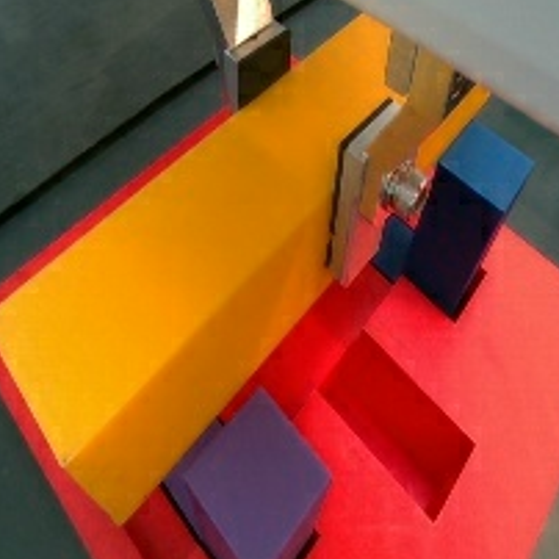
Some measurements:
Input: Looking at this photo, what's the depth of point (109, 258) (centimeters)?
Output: Somewhere near 10.3 centimeters.
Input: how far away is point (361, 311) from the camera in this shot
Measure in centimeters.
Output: I'd estimate 22.3 centimeters.
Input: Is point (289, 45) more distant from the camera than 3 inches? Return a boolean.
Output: True
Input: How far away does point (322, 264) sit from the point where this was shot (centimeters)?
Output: It's 13.4 centimeters away.
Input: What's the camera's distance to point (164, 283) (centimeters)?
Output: Approximately 10.1 centimeters.
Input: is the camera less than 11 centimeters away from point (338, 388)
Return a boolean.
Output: False
